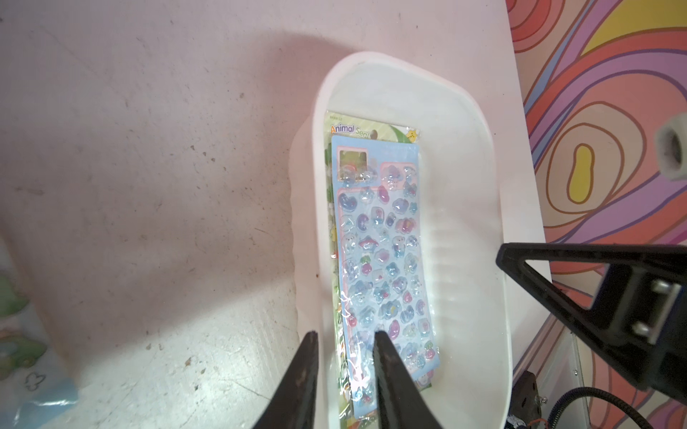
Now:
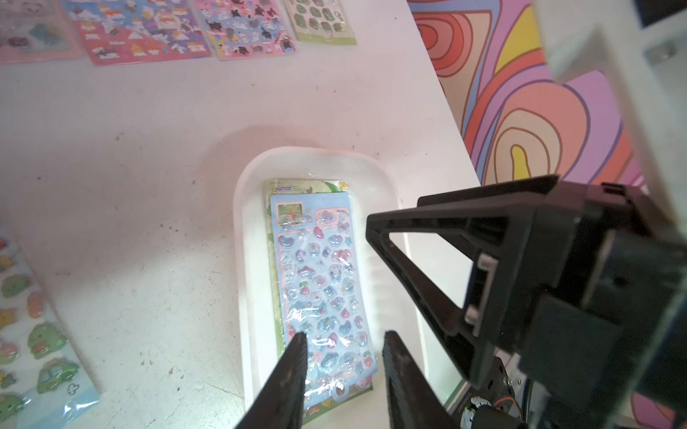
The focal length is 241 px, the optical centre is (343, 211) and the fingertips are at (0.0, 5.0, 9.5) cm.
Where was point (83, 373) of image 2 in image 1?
[53, 357]
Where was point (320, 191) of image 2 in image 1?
[386, 139]
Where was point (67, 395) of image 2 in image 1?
[23, 391]
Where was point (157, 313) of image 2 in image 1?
[176, 276]
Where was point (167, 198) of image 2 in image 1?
[203, 109]
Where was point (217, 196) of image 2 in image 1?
[270, 123]
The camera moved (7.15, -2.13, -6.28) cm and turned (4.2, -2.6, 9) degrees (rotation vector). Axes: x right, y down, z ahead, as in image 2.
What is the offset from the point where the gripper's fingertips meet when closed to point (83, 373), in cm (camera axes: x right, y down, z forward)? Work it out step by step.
In image 1: (53, 357)
Lens distortion: small, but non-square pixels can throw off triangulation
Depth: about 16.3 cm
Right of the camera: about -17.7 cm
Down from the camera: about 10.4 cm
From the fingertips = (right, down, depth) - fingertips = (-17.7, 10.4, 16.3) - (0.0, 5.0, 9.5) = (-17.7, 5.4, 6.8) cm
Between the fingers? no
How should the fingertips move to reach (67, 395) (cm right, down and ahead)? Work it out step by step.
In image 1: (23, 391)
Lens distortion: small
Without the rotation = (23, 391) rotated by (-4.2, 2.6, -9) degrees = (65, 458)
Disparity in y = 458 - 395 = 63 px
Pixels from centre = 458 - 211 = 247 px
Depth = (focal length * move down - pixels from centre * move ahead) / disparity = (241 * (-2.13) - 247 * (-6.28)) / 63 = (-513.33 - (-1551.16)) / 63 = 1037.83 / 63 = 16.5 cm
Right of the camera: about -19.1 cm
Down from the camera: about 11.9 cm
From the fingertips = (right, down, depth) - fingertips = (-19.1, 11.9, 16.5) - (0.0, 5.0, 9.5) = (-19.1, 6.9, 7.0) cm
Between the fingers? no
